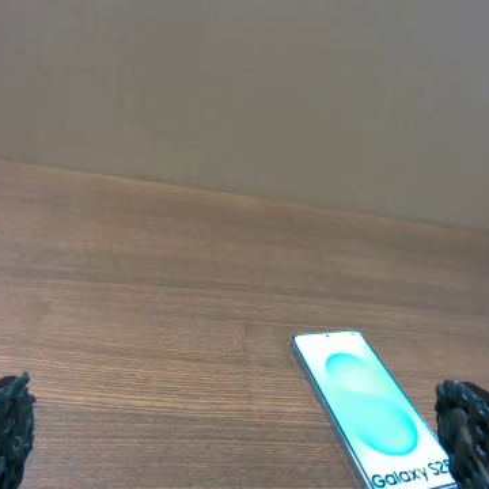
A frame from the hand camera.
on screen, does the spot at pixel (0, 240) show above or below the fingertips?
above
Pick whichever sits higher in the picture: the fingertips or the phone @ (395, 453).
the fingertips
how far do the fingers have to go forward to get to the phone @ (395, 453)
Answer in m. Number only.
0.131
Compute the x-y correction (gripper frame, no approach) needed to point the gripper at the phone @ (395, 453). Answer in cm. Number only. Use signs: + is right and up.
10.2, -18.1
